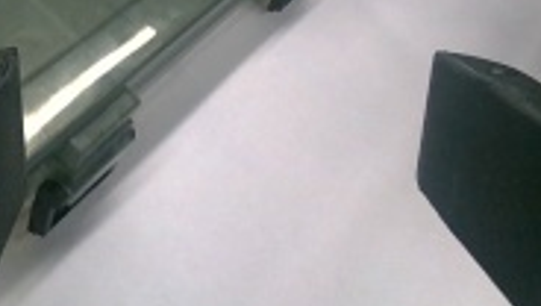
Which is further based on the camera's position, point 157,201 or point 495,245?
point 157,201

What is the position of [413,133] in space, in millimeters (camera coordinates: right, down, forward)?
(49, -8, 239)

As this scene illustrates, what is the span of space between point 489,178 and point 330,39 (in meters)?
0.154

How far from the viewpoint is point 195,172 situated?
0.187 metres

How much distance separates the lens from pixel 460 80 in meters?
0.098

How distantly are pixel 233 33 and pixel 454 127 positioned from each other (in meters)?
0.130

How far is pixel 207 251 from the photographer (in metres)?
0.178

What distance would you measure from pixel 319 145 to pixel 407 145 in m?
0.037

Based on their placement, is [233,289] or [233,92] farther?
[233,92]

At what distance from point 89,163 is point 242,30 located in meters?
0.101

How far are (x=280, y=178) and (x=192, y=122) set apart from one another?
3.2 centimetres

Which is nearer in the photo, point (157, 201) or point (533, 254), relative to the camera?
point (533, 254)

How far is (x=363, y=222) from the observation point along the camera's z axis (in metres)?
0.210

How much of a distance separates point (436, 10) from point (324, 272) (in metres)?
0.139

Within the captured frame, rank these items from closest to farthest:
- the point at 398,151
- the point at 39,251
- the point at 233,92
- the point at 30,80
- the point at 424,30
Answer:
the point at 30,80 < the point at 39,251 < the point at 233,92 < the point at 398,151 < the point at 424,30

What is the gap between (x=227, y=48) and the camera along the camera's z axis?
8.43 inches

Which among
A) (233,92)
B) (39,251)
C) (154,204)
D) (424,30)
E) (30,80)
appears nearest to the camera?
(30,80)

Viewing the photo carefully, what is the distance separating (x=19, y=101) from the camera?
0.092 m

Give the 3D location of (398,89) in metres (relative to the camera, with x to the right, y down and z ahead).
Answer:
(0.046, -0.024, 0.246)

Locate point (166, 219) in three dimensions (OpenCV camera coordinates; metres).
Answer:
(-0.029, 0.018, 0.176)

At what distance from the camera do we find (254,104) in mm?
209

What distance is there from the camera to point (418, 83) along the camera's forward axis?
0.831ft

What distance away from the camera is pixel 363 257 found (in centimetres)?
20.4
